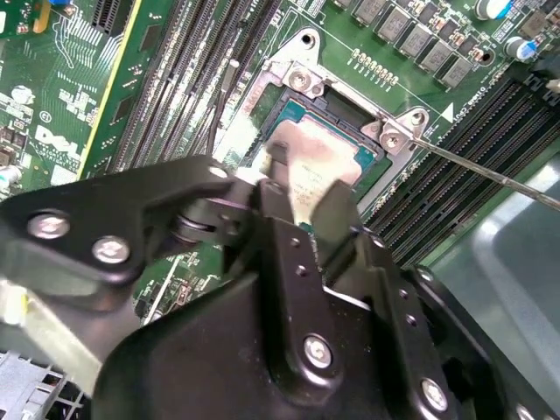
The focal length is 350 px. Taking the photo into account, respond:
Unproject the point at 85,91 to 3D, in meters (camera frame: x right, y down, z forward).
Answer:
(-0.083, -0.050, 0.147)

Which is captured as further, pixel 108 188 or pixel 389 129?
pixel 389 129

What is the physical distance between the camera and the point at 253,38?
132mm

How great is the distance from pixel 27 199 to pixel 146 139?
0.300 feet

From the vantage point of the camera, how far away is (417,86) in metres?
0.139

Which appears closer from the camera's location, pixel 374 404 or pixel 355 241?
pixel 374 404

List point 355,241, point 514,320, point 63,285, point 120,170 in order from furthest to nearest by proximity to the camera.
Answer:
1. point 120,170
2. point 514,320
3. point 355,241
4. point 63,285

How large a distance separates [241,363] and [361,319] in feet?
0.120

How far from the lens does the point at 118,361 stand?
0.178 feet

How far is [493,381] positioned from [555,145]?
0.118m

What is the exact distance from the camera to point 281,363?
0.199ft

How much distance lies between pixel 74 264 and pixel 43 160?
0.443ft

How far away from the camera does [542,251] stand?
0.141m

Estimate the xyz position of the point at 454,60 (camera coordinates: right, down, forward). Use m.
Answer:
(0.066, -0.056, 0.129)

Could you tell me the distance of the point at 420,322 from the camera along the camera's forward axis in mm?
85

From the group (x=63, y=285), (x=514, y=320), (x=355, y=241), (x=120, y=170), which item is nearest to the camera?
(x=63, y=285)

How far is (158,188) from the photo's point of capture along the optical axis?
0.088m

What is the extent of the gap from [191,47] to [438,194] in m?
0.125

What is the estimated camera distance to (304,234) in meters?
0.091

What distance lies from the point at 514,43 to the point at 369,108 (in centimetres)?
5.6

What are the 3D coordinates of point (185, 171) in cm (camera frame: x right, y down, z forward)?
(-2.7, -1.1, 9.9)

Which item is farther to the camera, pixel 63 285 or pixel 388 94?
pixel 388 94

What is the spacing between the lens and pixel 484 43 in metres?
0.130
